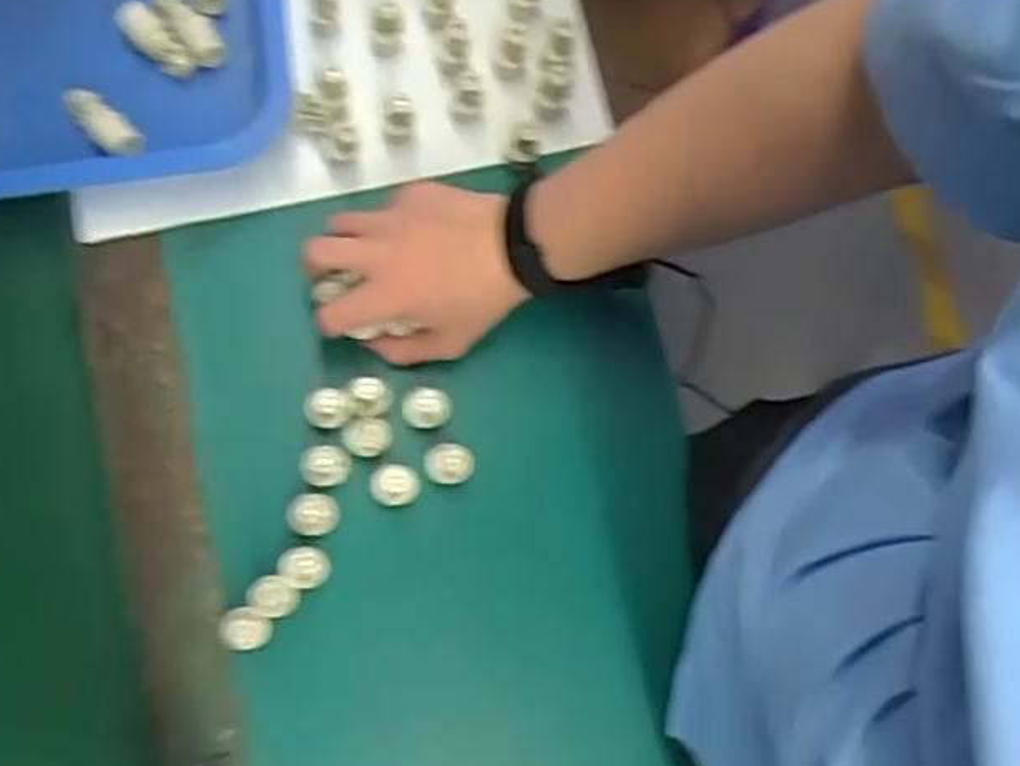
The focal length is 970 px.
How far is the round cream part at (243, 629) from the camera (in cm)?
56.6
